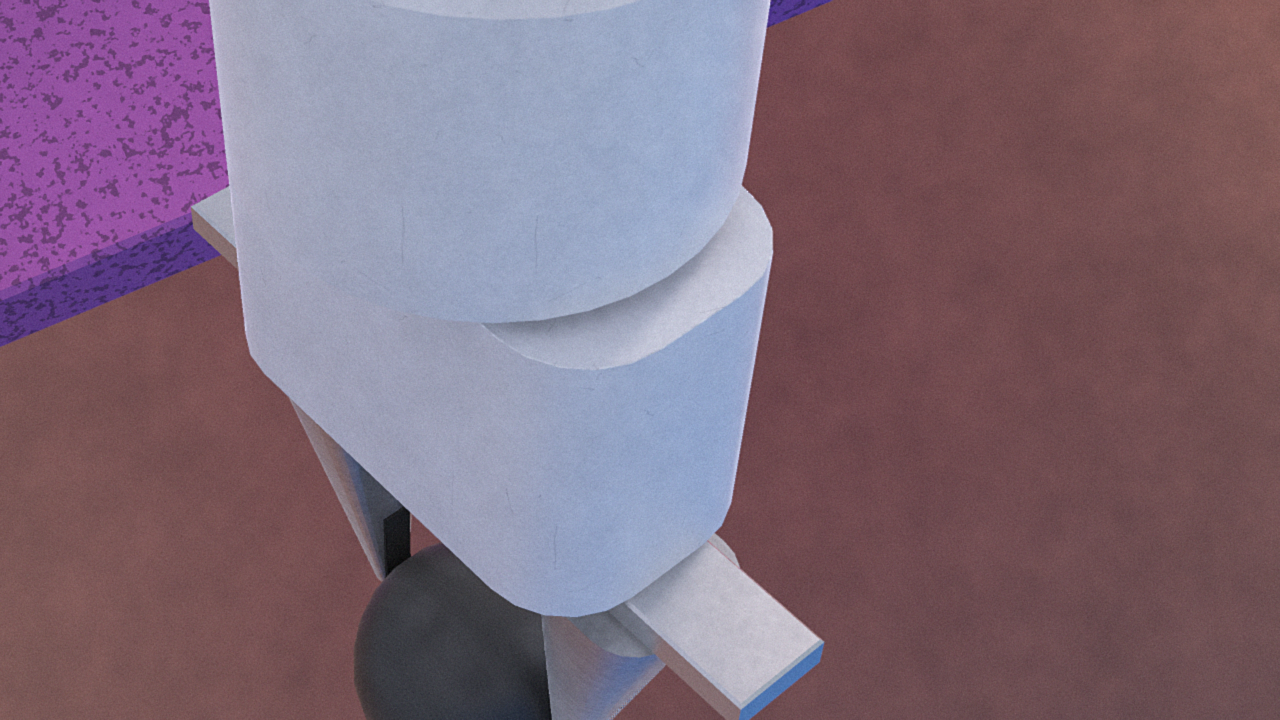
(1) Which object has the greater depth, the ball at x=448, y=647 or pixel x=613, y=216? Tell me briefly.
Solution: Looks like the ball at x=448, y=647.
(2) Which would the camera see as farther away: pixel x=314, y=307 or pixel x=732, y=527? Tell me briefly.
Solution: Pixel x=732, y=527 is further away.
(3) How much distance separates the camera from pixel x=57, y=436? Tell me briefly.
Solution: Somewhere near 143.2 cm.
(4) Order pixel x=293, y=643 and pixel x=564, y=89 by distance to the camera: which is closest? Tell me briefly.
Solution: Should be pixel x=564, y=89.
